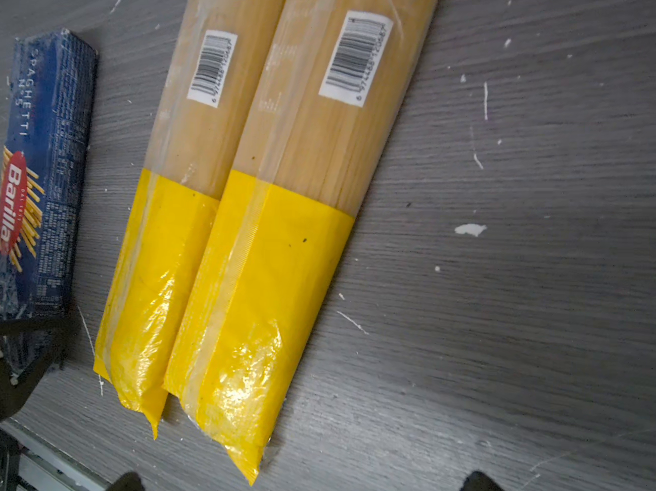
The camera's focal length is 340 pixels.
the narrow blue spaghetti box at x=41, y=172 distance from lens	28.1 cm
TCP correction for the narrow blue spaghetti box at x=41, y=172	Left 21.5 cm, up 4.6 cm
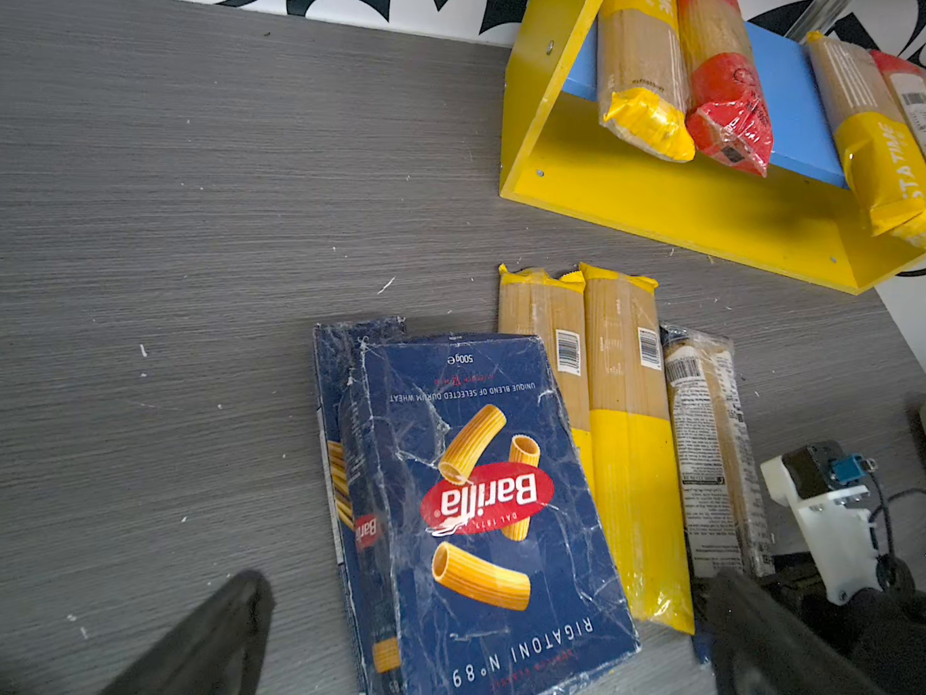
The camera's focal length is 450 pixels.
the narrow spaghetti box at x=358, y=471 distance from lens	26.6 cm
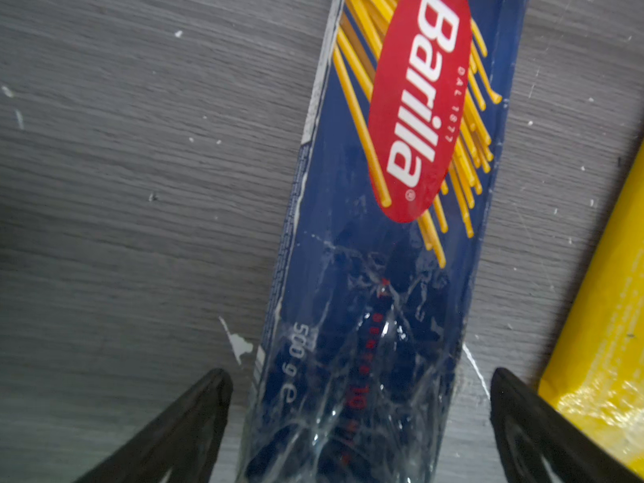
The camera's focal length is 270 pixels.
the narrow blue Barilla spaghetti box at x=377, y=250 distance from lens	8.8 cm
